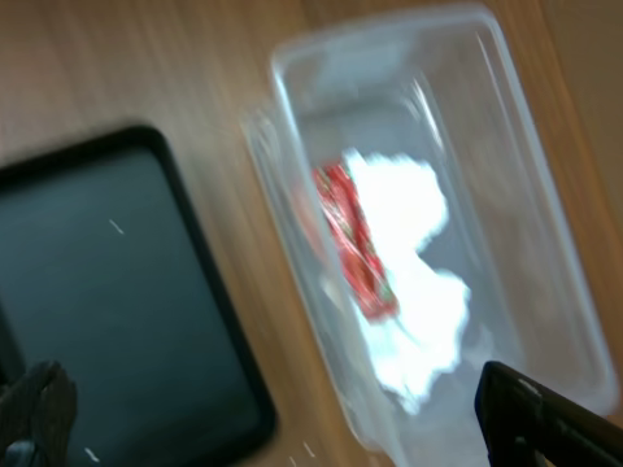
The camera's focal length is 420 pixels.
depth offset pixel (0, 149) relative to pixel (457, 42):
-0.054 metres
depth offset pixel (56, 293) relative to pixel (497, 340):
-0.108 metres
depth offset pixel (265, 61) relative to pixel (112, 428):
0.067 metres
